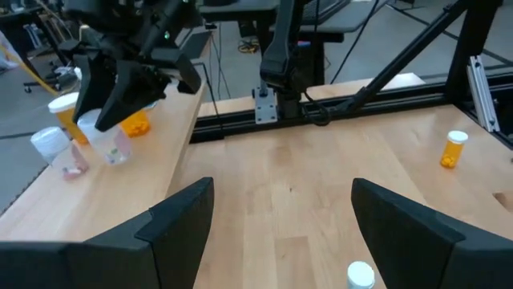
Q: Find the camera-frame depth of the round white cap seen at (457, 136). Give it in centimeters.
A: 40.5
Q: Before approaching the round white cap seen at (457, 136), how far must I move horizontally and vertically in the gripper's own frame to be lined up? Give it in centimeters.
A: right 30.3 / down 6.6
